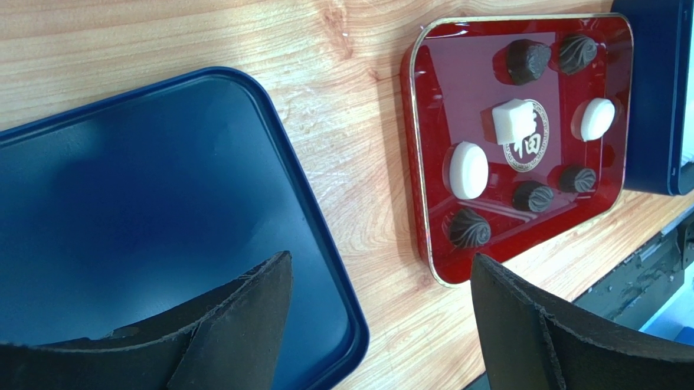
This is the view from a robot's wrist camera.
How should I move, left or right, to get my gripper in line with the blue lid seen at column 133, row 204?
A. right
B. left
B.

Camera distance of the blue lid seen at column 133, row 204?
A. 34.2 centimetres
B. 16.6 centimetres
B.

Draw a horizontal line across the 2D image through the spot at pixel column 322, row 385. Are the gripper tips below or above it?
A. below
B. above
B.

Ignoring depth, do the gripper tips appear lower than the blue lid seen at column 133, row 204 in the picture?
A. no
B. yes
B.

